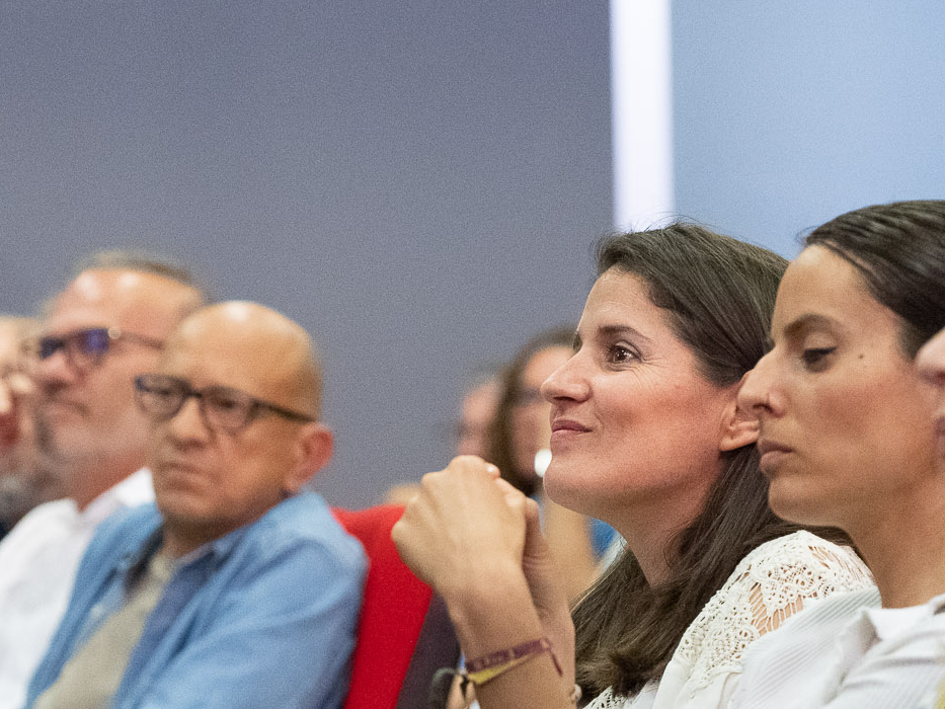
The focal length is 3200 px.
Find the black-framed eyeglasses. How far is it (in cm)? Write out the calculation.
Position in the image: (212, 403)
Edge pixels: (135, 390), (313, 418)
Apparent size = sqrt((313 - 135)^2 + (418 - 390)^2) = 180 px
Physical size ≈ 13.5 cm
Depth = focal length * physical size / apparent size = 3200 * 13.5 / 180 = 240.0 cm
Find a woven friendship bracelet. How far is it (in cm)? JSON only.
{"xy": [480, 679], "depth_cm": 171.5}
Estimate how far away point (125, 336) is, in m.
2.803
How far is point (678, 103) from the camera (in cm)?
316.1
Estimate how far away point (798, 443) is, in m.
1.714
